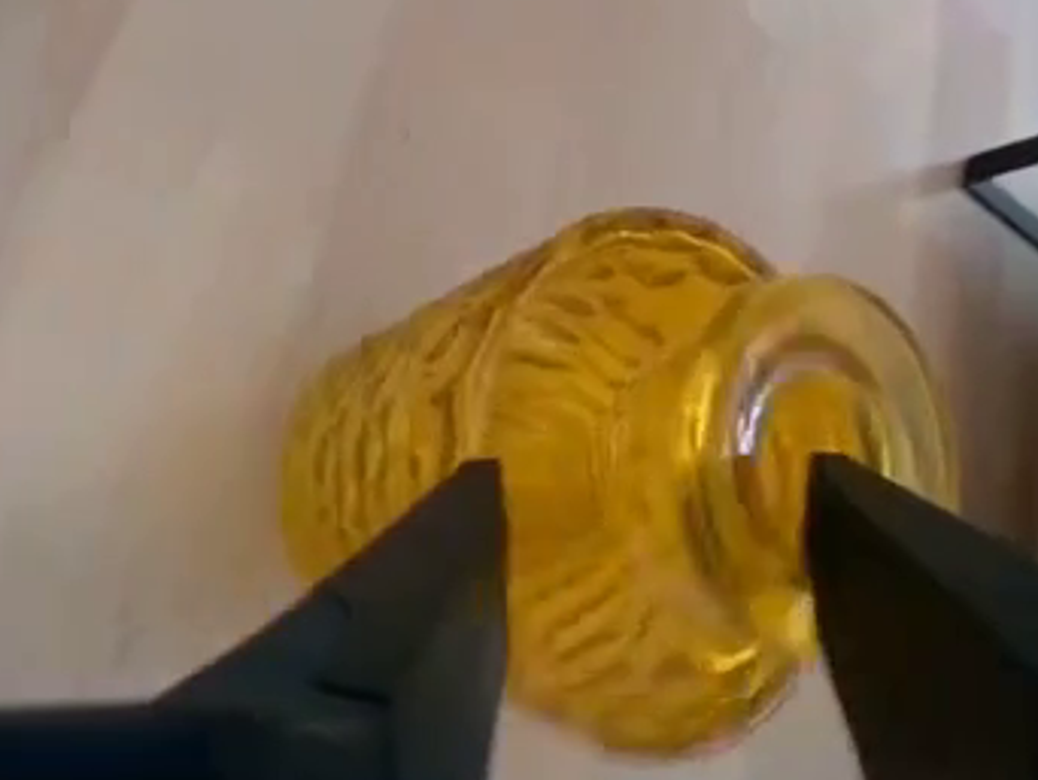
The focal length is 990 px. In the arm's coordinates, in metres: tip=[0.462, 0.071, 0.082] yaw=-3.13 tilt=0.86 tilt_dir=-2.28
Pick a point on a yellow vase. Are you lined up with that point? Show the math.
Yellow vase: pixel (654, 371)
Going straight down, the gripper lands at: (648, 518)
Gap right in the image ≈ -0.002 m
Gap up in the image ≈ 0.016 m
Image right, in the arm's axes = (cos(yaw), sin(yaw)) = (cos(-3.13), sin(-3.13)) = (-1.000, -0.012)
Image up, in the arm's axes = (-sin(yaw), cos(yaw)) = (0.012, -1.000)
Move = gap right × image right + gap up × image up = -0.002 × (-1.000, -0.012) + 0.016 × (0.012, -1.000) = (0.002, -0.016) m
Goal = tip + move = (0.462, 0.071) + (0.002, -0.016) = (0.464, 0.055) m
Length of the move = √(0.002² + (-0.016)²) = 0.016 m
Lined up (within 0.02 m)? 0.016 < 0.02, so yes
